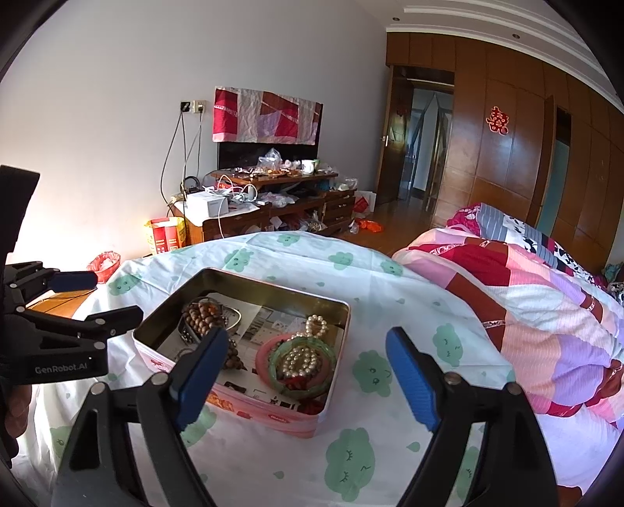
The spot at 193,233 has a depth from the camera of 124 cm.
The depth of the spot at 172,158 is 122 cm.
In this image, the depth of the spot at 121,236 is roughly 117 cm.
Between the spot at 336,458 and the spot at 340,206, the object deeper in the scene is the spot at 340,206.
From the lens, the spot at 350,132 is about 230 cm away.
Measured point to point, the spot at 172,158 and the spot at 193,233 are 52 cm apart.
The spot at 322,202 appears at a camera distance of 179 cm.
The straight-line distance between the spot at 322,202 and the spot at 336,458 is 176 cm.
